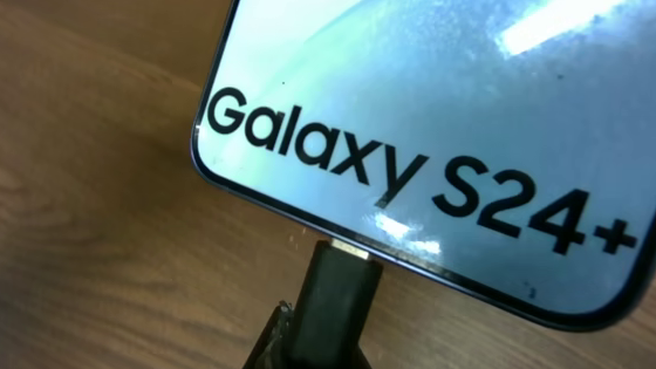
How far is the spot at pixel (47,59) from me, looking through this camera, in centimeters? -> about 41.1 centimeters
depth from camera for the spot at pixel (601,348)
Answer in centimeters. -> about 22.7 centimeters
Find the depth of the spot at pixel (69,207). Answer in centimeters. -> about 31.2 centimeters
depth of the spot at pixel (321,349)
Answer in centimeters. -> about 6.6 centimeters
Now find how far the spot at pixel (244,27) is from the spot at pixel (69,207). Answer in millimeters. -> about 322 millimeters
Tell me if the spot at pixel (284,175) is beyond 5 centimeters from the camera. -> yes
